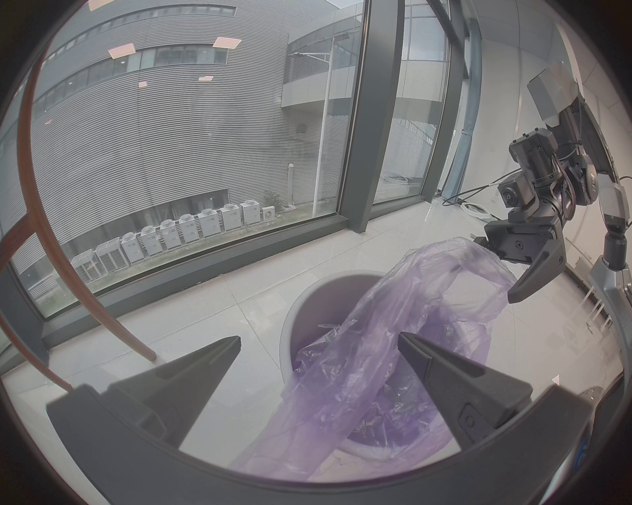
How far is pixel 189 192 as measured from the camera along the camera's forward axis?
1.374 ft

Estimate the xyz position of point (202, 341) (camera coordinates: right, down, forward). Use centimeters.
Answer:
(-27.4, 21.4, 33.8)

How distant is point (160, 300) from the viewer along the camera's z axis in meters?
0.394

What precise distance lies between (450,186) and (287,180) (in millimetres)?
2472

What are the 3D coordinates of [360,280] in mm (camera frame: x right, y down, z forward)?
(66, 41, 248)

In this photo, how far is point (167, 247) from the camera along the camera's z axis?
437 millimetres

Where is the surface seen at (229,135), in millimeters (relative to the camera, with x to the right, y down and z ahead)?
(-256, -348, 411)

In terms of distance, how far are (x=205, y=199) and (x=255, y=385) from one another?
0.522m

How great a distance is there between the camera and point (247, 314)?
422 mm

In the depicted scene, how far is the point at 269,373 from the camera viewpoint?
1.018 ft

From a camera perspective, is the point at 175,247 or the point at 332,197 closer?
the point at 175,247

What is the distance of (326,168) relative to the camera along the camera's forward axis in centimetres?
71.7

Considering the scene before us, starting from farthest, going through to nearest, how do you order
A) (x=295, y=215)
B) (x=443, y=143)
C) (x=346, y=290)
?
(x=443, y=143) → (x=295, y=215) → (x=346, y=290)

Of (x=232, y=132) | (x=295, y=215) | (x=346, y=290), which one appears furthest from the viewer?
(x=295, y=215)

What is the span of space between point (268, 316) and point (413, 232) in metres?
0.952

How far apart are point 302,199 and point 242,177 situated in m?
0.280

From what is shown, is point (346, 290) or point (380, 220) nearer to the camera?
point (346, 290)

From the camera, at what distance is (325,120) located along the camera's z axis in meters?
0.580

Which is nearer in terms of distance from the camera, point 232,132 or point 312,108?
point 232,132

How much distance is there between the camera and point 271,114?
0.452m

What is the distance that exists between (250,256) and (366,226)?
0.585 meters

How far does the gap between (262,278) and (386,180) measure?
1.064 m

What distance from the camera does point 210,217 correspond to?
50.2 cm
